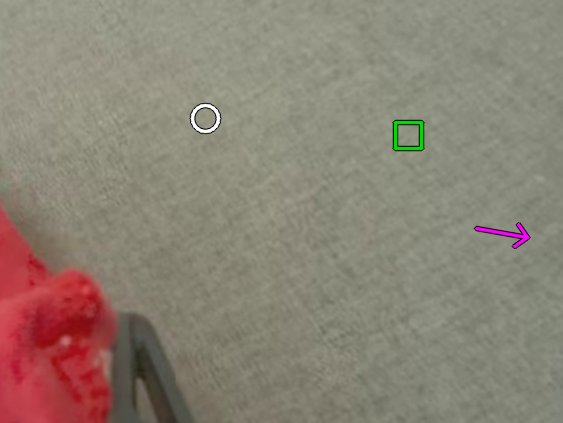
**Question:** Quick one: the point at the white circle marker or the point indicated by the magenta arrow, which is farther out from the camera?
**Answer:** the point at the white circle marker

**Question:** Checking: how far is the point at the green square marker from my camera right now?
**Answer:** 182mm

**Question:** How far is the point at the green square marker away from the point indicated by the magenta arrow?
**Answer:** 38mm

